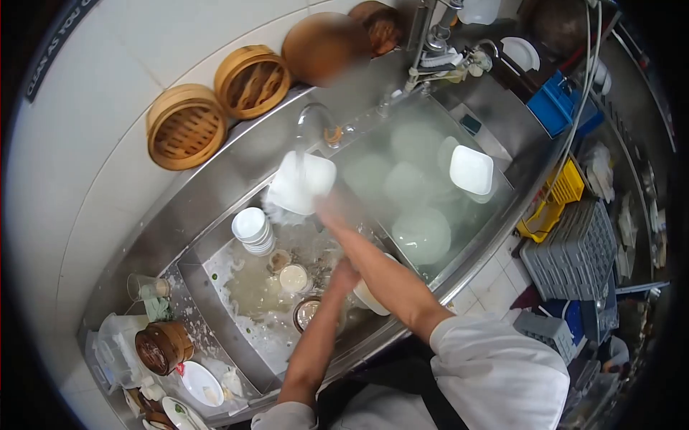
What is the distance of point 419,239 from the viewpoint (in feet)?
1.943

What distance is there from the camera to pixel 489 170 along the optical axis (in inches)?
23.64

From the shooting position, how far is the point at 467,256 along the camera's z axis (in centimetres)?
54.6

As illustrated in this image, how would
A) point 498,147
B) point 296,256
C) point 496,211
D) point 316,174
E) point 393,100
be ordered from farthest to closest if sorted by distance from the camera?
point 498,147
point 296,256
point 393,100
point 496,211
point 316,174

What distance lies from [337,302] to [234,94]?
49.1 cm

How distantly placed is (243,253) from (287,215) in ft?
1.168

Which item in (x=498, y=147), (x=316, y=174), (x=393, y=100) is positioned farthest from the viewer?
(x=498, y=147)

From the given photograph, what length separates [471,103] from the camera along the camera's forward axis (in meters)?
0.942

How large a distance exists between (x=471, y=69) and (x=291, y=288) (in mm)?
1116

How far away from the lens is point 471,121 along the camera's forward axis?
94.8 cm

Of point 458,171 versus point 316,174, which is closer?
point 316,174

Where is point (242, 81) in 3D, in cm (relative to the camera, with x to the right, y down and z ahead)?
(-19.2, -23.5, 32.8)

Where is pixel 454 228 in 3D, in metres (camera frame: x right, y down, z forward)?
(0.340, 0.062, 0.636)

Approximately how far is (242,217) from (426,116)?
68.1cm

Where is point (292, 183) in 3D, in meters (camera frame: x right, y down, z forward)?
(-0.126, -0.058, 0.513)

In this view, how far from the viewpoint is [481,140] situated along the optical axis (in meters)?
0.918

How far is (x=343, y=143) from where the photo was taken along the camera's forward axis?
24.91 inches

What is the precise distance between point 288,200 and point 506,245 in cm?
156.4

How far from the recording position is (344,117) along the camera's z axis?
0.616 metres

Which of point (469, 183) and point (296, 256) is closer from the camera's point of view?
point (469, 183)

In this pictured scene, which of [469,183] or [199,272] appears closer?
[469,183]

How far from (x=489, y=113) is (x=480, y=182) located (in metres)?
0.582

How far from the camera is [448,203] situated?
2.104 ft
